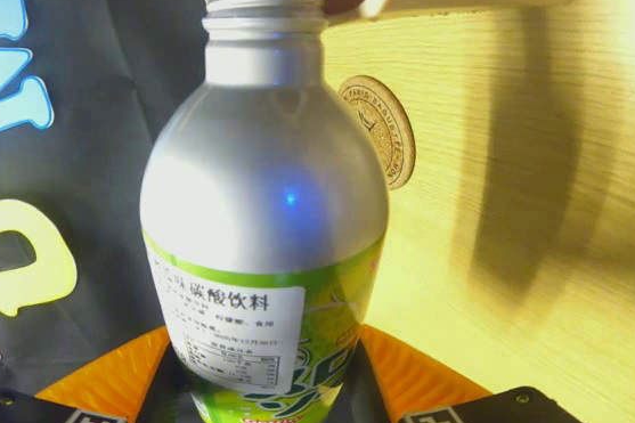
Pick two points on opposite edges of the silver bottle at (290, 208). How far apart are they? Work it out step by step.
Real span ≈ 5.9 cm
Edge pixels: (145, 174), (386, 231)
Apparent span = sqrt((386 - 145)^2 + (231 - 174)^2) = 248 px
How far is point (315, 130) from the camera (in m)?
0.079
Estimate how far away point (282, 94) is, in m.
0.079
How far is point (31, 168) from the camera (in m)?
0.626
